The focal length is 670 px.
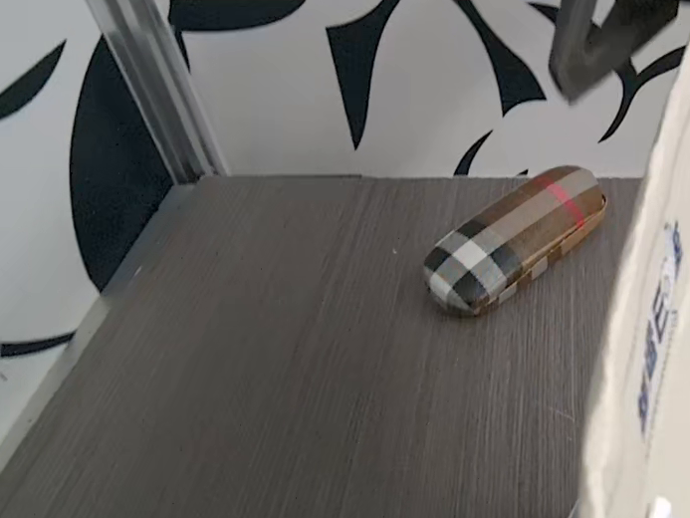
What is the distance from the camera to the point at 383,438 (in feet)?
1.366

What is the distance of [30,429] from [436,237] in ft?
0.933

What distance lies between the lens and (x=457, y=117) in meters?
0.617

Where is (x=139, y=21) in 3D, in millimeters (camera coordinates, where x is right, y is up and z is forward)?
(-140, 168, 608)

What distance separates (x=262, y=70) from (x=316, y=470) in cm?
34.7

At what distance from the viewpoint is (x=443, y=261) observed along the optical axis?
45.6 centimetres

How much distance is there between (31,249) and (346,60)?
26.0 centimetres

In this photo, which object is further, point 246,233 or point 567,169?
point 246,233

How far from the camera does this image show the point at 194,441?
45.6 cm

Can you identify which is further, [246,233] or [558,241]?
[246,233]

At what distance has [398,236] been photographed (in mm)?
562

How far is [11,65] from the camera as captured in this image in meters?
0.536

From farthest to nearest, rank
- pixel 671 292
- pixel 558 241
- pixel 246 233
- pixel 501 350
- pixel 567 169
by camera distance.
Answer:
1. pixel 246 233
2. pixel 567 169
3. pixel 558 241
4. pixel 501 350
5. pixel 671 292

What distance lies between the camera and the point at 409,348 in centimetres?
46.6

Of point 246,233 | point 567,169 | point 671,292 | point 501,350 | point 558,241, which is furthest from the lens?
point 246,233

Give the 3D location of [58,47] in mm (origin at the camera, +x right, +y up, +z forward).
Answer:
(-180, 135, 571)

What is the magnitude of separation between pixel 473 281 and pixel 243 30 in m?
0.298

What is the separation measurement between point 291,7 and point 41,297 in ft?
0.880

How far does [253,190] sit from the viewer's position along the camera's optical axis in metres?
0.659

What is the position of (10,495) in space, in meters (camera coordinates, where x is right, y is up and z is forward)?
(-0.175, -0.128, 0.463)

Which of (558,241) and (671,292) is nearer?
(671,292)

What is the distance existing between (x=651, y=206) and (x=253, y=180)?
0.563 m

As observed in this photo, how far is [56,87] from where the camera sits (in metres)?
0.570
